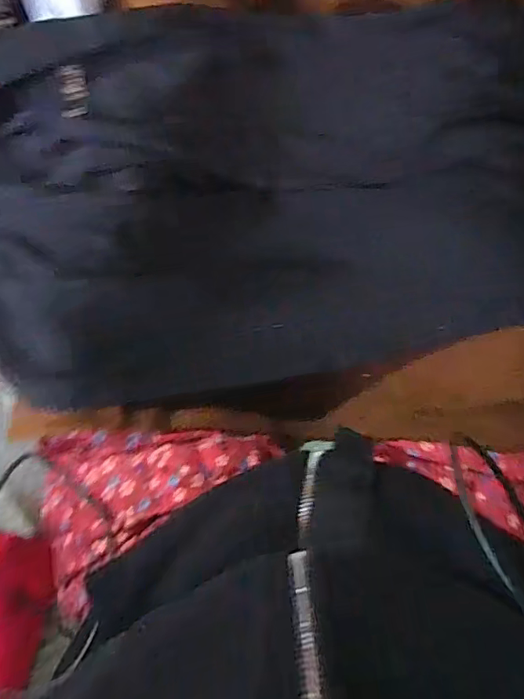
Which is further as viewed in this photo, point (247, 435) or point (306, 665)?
point (247, 435)

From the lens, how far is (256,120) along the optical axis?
45.3 centimetres

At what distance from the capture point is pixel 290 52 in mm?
453

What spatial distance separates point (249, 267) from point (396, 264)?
0.132 metres

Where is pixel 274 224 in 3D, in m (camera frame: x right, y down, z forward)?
(0.013, -0.116, 0.448)

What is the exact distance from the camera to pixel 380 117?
18.32 inches

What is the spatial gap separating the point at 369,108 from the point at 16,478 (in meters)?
0.505

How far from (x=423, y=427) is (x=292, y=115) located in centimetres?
31.5

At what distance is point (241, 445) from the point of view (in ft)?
1.490

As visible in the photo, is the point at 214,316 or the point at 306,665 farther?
the point at 214,316

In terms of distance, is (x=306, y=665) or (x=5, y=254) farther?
(x=5, y=254)

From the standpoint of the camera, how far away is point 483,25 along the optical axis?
16.85 inches

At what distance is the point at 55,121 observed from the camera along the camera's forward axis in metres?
0.476

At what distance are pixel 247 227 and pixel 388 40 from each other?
24.7cm

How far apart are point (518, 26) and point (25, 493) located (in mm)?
670

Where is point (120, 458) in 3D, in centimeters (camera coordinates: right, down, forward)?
(-10.6, 7.7, 43.3)

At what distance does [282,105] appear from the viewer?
45.7 centimetres

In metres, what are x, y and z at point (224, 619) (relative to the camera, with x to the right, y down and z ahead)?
(-0.014, 0.114, 0.255)

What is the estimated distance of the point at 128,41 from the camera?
17.83 inches

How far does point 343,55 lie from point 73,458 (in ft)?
1.439

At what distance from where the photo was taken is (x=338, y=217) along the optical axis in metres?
0.444
